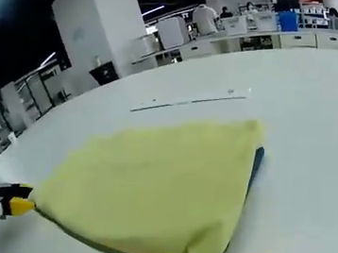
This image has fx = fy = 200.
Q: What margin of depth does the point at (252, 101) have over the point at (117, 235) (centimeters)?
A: The point at (252, 101) sits 17.8 cm further back.
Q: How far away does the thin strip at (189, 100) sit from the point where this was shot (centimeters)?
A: Its depth is about 44.0 cm.
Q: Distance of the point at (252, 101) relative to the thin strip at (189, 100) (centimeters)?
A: About 14.7 cm, straight-line.
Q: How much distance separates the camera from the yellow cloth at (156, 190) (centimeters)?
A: About 20.4 cm.
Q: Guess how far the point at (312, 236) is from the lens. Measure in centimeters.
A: 10.1 cm or so.
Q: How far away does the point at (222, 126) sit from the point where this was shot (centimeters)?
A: Somewhere near 27.8 cm.
